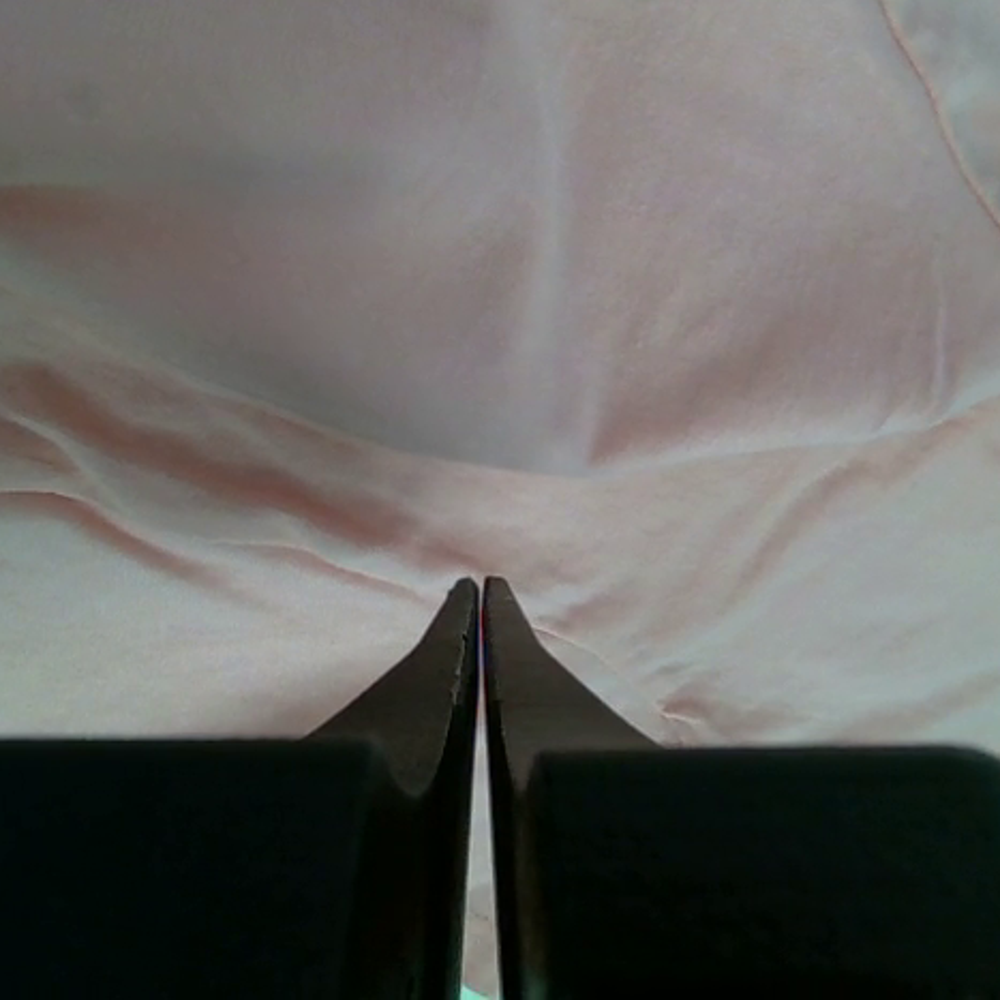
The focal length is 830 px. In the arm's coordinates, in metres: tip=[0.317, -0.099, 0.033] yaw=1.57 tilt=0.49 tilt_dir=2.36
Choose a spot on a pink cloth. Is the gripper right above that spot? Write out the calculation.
Pink cloth: pixel (245, 309)
Spot straight below the gripper: (449, 549)
Gap right in the image ≈ -0.031 m
Gap up in the image ≈ 0.052 m
Image right, in the arm's axes = (cos(yaw), sin(yaw)) = (cos(1.57), sin(1.57)) = (0.001, 1.000)
Image up, in the arm's axes = (-sin(yaw), cos(yaw)) = (-1.000, 0.001)
Move = gap right · image right + gap up · image up = -0.031 · (0.001, 1.000) + 0.052 · (-1.000, 0.001) = (-0.052, -0.031) m
Target = tip + move = (0.317, -0.099) + (-0.052, -0.031) = (0.265, -0.130) m
Length of the move = √((-0.052)² + (-0.031)²) = 0.061 m
Lined up (within 0.02 m)? 0.061 ≥ 0.02, so no
